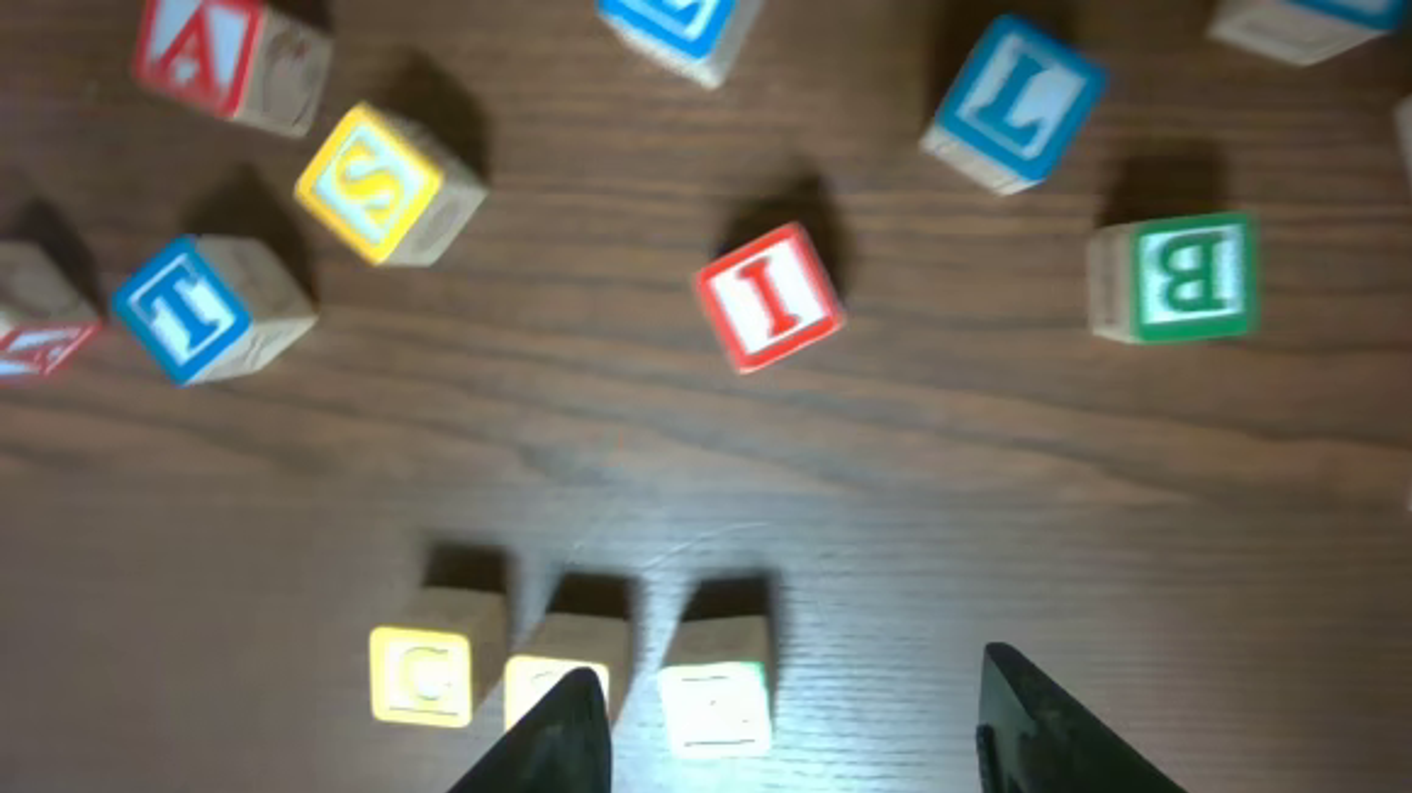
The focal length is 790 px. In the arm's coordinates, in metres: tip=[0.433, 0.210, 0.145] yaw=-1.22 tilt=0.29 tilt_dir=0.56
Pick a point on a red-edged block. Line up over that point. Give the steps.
Red-edged block: pixel (765, 290)
Where the gripper would land: (802, 476)
Error right in the image ≈ -0.010 m
Error up in the image ≈ 0.055 m
Image right, in the arm's axes = (cos(yaw), sin(yaw)) = (cos(-1.22), sin(-1.22)) = (0.344, -0.939)
Image up, in the arm's axes = (-sin(yaw), cos(yaw)) = (0.939, 0.344)
Move = error right × image right + error up × image up = -0.010 × (0.344, -0.939) + 0.055 × (0.939, 0.344) = (0.048, 0.028) m
Goal = tip + move = (0.433, 0.210) + (0.048, 0.028) = (0.481, 0.238) m
Length of the move = √(0.048² + 0.028²) = 0.056 m
Lined up to begin with (within 0.02 m)? 0.056 ≥ 0.02, so no
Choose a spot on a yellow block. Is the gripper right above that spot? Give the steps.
Yellow block: pixel (371, 181)
Where the gripper would land: (802, 476)
Error right in the image ≈ -0.112 m
Error up in the image ≈ 0.083 m
Image right, in the arm's axes = (cos(yaw), sin(yaw)) = (cos(-1.22), sin(-1.22)) = (0.344, -0.939)
Image up, in the arm's axes = (-sin(yaw), cos(yaw)) = (0.939, 0.344)
Move = error right × image right + error up × image up = -0.112 × (0.344, -0.939) + 0.083 × (0.939, 0.344) = (0.039, 0.134) m
Goal = tip + move = (0.433, 0.210) + (0.039, 0.134) = (0.472, 0.344) m
Length of the move = √(0.039² + 0.134²) = 0.140 m
Lined up (within 0.02 m)? 0.140 ≥ 0.02, so no
